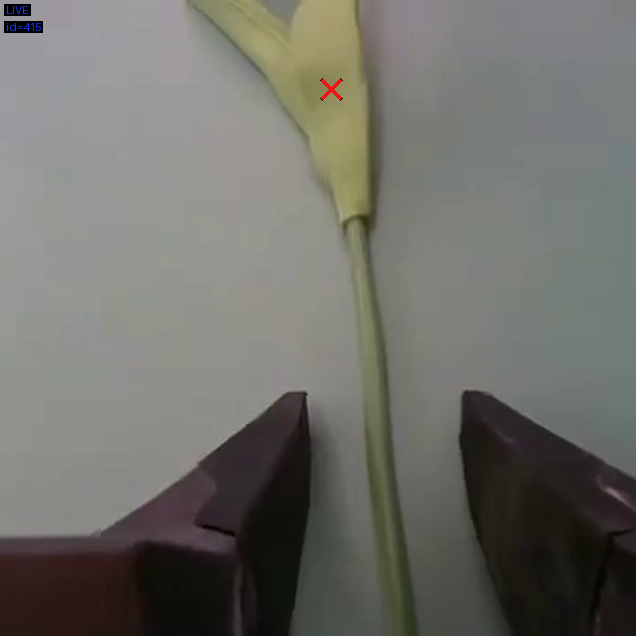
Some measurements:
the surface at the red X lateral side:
left
